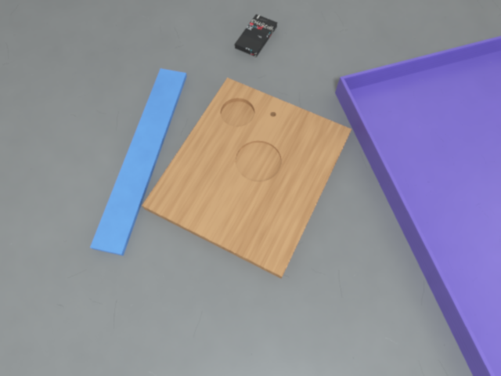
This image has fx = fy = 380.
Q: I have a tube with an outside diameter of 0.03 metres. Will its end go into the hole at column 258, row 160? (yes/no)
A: yes
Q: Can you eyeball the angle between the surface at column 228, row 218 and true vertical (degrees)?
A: 90
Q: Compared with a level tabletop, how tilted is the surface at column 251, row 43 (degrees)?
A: 0
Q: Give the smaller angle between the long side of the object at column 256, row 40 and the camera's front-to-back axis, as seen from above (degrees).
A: 28
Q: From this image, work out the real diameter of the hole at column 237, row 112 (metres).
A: 0.04
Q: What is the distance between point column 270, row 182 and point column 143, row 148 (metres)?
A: 0.15
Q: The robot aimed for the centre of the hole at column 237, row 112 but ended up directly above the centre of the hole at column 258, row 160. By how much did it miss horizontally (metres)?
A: 0.07
